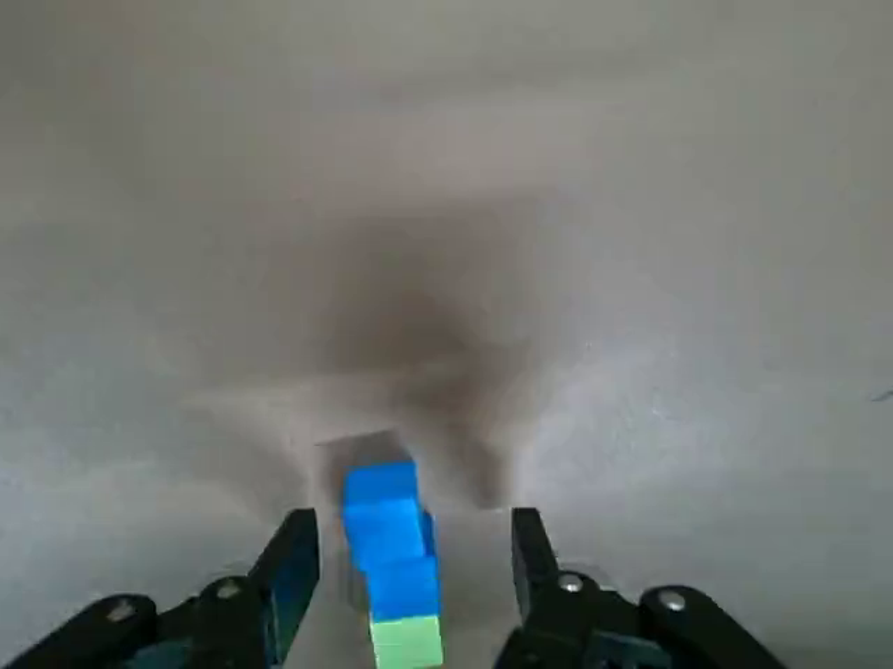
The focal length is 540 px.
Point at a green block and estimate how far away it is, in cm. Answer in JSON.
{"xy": [408, 644], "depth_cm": 14.4}
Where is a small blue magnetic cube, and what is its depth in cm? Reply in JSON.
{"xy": [383, 509], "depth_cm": 13.3}
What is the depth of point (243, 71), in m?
0.124
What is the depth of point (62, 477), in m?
0.149
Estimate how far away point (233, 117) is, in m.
0.127
